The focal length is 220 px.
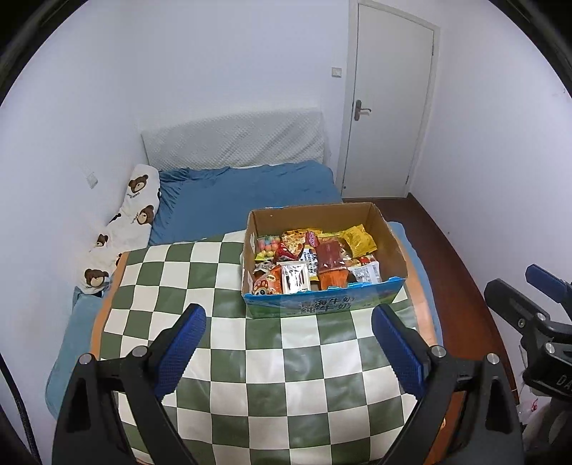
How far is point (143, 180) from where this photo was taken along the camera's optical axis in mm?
1242

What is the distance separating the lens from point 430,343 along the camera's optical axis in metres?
0.383

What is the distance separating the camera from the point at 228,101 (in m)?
1.348

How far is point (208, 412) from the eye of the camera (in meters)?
0.318

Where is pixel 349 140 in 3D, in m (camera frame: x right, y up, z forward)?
(0.539, 0.885, 1.702)

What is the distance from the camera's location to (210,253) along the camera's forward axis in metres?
0.551

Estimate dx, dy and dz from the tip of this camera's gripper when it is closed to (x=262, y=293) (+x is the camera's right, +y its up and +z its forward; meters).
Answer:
(-0.052, -0.071, 0.317)

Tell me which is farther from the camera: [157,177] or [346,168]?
[346,168]

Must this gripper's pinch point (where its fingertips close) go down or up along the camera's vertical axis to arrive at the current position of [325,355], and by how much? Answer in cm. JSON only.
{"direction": "down", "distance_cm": 19.2}

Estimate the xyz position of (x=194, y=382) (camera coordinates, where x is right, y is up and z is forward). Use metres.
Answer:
(-0.190, -0.287, 0.352)

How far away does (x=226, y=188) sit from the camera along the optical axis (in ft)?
4.689

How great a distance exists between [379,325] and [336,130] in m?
1.851

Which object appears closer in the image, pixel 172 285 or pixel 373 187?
pixel 172 285

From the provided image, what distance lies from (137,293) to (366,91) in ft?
6.327

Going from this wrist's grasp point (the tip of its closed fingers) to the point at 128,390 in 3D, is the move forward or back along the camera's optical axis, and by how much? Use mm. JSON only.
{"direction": "back", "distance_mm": 85}

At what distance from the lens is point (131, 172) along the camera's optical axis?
1268mm

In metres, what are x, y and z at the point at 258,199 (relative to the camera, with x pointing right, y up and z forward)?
(-0.180, 0.269, 1.342)

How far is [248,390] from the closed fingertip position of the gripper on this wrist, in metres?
0.346

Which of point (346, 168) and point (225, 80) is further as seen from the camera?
point (346, 168)

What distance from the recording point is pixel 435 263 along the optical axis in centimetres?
156.7

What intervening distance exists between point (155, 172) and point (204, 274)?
1.297 metres

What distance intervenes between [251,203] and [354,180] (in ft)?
3.863

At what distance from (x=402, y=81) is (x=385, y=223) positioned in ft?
5.619

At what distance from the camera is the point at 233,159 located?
64.63 inches

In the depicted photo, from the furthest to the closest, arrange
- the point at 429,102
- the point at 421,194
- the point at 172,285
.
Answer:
1. the point at 421,194
2. the point at 429,102
3. the point at 172,285

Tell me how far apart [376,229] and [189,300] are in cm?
49.6

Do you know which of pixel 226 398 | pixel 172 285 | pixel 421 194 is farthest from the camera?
pixel 421 194
